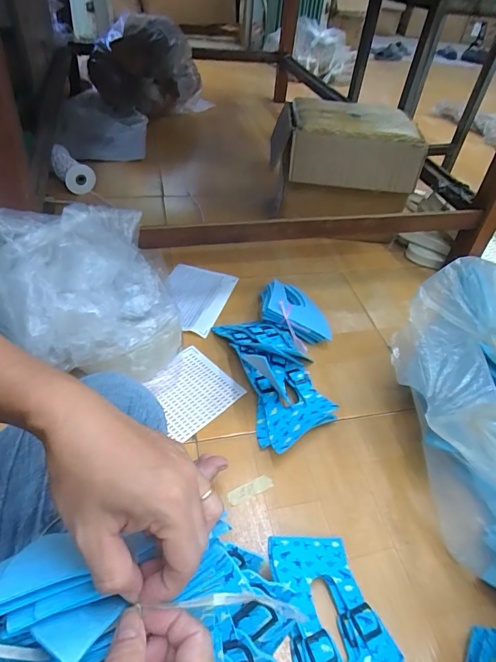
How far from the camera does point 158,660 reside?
0.230 m

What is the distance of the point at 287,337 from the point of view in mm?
765

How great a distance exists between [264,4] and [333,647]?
107.79 inches

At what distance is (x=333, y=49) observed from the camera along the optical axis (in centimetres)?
208.6

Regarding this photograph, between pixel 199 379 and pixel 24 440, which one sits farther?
pixel 199 379

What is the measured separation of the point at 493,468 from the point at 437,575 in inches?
7.02

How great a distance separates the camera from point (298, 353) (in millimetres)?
709

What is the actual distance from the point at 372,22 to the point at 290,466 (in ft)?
4.435

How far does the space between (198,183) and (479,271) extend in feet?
3.125

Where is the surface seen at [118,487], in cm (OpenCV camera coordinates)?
(-7.1, 8.5, 21.8)

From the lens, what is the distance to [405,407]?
71.5 centimetres

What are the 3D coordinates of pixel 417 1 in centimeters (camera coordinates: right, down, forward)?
(49.2, -96.0, 116.5)

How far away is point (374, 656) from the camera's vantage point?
0.441 m

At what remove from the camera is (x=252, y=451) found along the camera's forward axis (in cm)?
61.5

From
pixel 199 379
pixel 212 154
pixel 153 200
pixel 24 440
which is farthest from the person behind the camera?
pixel 212 154

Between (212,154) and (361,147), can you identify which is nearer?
(361,147)

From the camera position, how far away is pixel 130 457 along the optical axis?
0.753ft

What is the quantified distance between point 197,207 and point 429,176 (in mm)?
658

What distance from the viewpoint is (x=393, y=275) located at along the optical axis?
3.214ft

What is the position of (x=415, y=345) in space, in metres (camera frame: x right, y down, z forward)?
(0.238, 0.021, 0.568)

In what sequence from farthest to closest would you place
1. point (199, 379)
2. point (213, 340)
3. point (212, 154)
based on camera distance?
point (212, 154), point (213, 340), point (199, 379)

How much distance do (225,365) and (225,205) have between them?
664 millimetres
